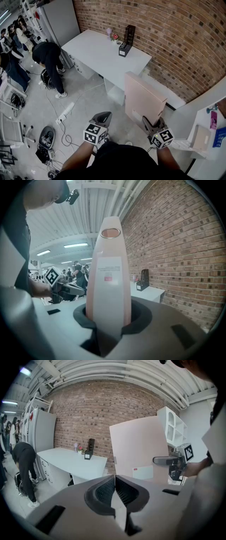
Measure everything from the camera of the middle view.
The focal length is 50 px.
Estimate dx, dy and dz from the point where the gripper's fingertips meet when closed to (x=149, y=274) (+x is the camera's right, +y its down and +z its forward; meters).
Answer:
(0.635, 0.041, 0.693)

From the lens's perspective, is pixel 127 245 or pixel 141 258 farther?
pixel 127 245

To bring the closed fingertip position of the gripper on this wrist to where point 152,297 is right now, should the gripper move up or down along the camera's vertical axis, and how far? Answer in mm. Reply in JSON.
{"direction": "down", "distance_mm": 279}

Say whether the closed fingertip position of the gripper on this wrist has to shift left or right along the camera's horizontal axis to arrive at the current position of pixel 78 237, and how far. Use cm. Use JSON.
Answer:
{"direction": "left", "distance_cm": 153.9}

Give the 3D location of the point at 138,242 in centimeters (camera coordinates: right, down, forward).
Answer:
(49.9, -54.1, 92.8)

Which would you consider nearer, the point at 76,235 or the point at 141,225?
the point at 141,225

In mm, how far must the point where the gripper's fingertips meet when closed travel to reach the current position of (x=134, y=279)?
1140

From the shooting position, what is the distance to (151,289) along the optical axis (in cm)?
69.3

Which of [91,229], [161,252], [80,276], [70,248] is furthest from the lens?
[70,248]

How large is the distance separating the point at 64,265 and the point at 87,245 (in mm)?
3401

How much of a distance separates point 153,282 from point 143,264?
1.214 ft

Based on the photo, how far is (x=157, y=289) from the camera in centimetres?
61.9

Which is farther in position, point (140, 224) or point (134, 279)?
point (134, 279)

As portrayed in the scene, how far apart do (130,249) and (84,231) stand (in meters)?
2.09

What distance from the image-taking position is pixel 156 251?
62.7 cm

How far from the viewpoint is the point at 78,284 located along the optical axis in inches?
88.63

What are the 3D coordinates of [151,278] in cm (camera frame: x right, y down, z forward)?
(64.4, 15.8, 77.7)

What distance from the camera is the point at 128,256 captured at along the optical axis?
1367 millimetres

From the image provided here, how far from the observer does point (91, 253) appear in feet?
14.03

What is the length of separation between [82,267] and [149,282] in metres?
2.54

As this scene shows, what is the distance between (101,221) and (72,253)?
3.34 metres

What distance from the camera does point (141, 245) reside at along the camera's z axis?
2.886 feet

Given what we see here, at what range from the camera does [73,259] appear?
4.14m

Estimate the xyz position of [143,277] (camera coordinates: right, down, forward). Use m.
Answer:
(0.513, 0.139, 0.808)

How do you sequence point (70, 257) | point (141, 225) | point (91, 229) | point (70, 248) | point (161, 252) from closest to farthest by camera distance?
point (161, 252) → point (141, 225) → point (91, 229) → point (70, 248) → point (70, 257)

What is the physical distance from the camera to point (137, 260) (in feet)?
3.42

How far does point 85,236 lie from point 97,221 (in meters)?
0.84
